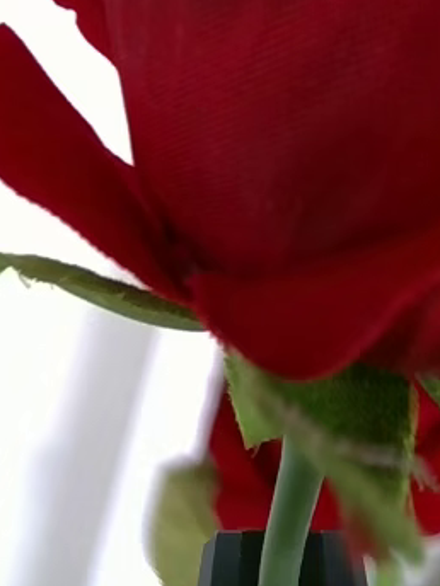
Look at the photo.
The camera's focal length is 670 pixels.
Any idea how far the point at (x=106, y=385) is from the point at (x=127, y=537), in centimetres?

5.6 centimetres

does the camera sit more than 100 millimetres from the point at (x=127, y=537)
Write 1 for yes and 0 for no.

1

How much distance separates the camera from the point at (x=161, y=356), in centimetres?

23.2 centimetres

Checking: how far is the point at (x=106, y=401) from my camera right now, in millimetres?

236 millimetres

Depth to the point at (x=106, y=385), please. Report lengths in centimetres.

23.5 centimetres

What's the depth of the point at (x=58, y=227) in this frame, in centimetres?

21.8 centimetres

